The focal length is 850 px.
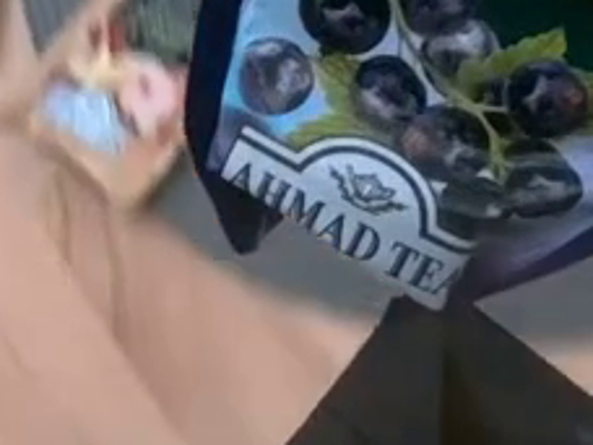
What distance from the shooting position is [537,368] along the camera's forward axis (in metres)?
0.082

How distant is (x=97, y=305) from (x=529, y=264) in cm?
19.7

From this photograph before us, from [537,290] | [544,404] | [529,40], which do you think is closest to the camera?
[544,404]

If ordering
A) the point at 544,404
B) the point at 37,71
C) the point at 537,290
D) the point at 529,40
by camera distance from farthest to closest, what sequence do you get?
the point at 37,71 > the point at 537,290 > the point at 529,40 > the point at 544,404

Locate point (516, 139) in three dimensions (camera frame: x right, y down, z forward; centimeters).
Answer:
(2.7, -1.0, 10.0)

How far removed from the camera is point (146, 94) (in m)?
0.283

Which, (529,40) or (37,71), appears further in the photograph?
(37,71)

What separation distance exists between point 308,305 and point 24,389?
9.5 centimetres

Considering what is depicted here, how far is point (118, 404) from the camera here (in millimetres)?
267

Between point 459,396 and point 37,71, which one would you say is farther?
point 37,71

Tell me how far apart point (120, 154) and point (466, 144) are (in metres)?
0.193

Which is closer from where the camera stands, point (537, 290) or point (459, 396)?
point (459, 396)

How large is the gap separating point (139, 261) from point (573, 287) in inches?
5.39

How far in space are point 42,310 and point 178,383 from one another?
0.053 meters

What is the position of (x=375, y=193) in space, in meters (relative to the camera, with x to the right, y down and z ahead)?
(0.010, -0.004, 0.107)

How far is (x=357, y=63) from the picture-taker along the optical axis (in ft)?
0.336

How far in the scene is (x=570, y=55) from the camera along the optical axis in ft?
0.308

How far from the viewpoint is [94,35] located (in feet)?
0.967

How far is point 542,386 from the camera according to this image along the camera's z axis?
0.078 meters

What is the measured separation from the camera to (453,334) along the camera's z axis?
92 mm

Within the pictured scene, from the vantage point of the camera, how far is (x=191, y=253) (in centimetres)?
27.5

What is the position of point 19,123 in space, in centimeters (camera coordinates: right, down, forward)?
(-9.4, -3.4, 29.4)

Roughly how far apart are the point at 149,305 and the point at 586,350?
13.5cm
